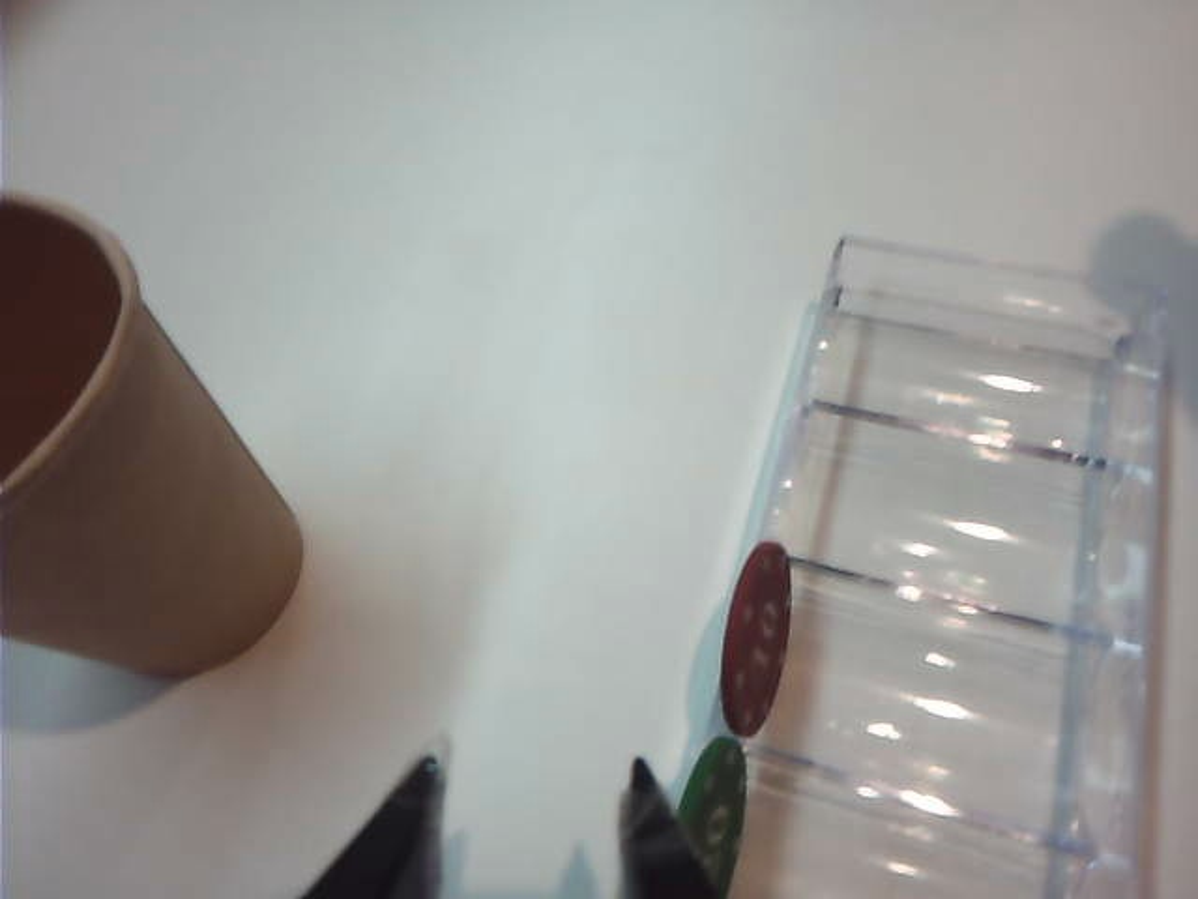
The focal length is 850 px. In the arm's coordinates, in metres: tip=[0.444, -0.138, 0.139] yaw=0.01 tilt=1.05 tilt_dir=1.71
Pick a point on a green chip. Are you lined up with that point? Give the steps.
Green chip: pixel (712, 806)
Going straight down, the gripper lands at: (663, 868)
Offset right in the image ≈ 0.013 m
Offset up in the image ≈ 0.007 m
Image right, in the arm's axes = (cos(yaw), sin(yaw)) = (cos(0.01), sin(0.01)) = (1.000, 0.010)
Image up, in the arm's axes = (-sin(yaw), cos(yaw)) = (-0.010, 1.000)
Move = offset right * image right + offset up * image up = 0.013 * (1.000, 0.010) + 0.007 * (-0.010, 1.000) = (0.013, 0.007) m
New position = tip + move = (0.444, -0.138) + (0.013, 0.007) = (0.457, -0.131) m
Distance to move = sqrt(0.013^2 + 0.007^2) = 0.015 m
Lined up (within 0.02 m)? 0.015 < 0.02, so yes
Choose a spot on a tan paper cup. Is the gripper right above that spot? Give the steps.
Tan paper cup: pixel (131, 506)
Going straight down, the gripper lands at: (663, 868)
Offset right in the image ≈ -0.075 m
Offset up in the image ≈ 0.047 m
Image right, in the arm's axes = (cos(yaw), sin(yaw)) = (cos(0.01), sin(0.01)) = (1.000, 0.010)
Image up, in the arm's axes = (-sin(yaw), cos(yaw)) = (-0.010, 1.000)
Move = offset right * image right + offset up * image up = -0.075 * (1.000, 0.010) + 0.047 * (-0.010, 1.000) = (-0.075, 0.046) m
New position = tip + move = (0.444, -0.138) + (-0.075, 0.046) = (0.369, -0.092) m
Distance to move = sqrt((-0.075)^2 + 0.046^2) = 0.088 m
Lined up (within 0.02 m)? 0.088 >= 0.02, so no
